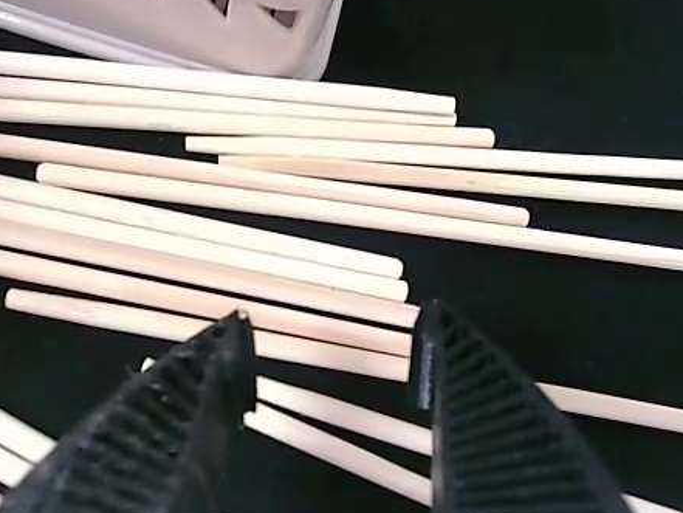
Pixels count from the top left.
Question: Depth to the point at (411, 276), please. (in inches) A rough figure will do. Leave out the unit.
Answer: 7

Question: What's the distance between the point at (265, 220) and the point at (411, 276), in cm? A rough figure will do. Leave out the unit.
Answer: 4

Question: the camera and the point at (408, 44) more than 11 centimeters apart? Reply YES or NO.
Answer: YES.

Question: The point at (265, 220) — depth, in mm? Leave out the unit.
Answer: 176

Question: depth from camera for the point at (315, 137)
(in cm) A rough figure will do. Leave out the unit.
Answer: 18

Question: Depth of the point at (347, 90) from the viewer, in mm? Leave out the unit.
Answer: 188

